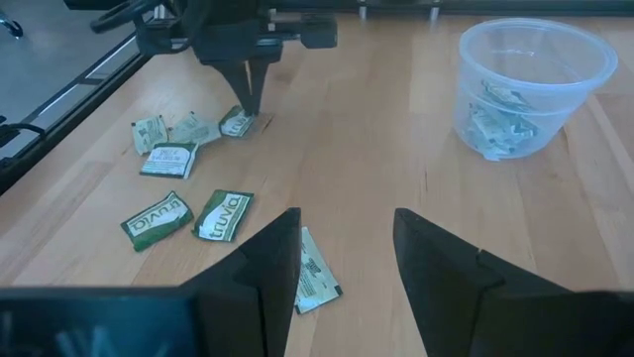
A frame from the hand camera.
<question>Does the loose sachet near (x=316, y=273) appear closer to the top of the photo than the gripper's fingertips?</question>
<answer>No.</answer>
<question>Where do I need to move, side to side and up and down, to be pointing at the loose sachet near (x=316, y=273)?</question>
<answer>The offset is 1.0 cm to the left and 8.8 cm down.</answer>
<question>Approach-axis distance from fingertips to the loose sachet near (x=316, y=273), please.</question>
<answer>Around 9.5 cm to go.</answer>
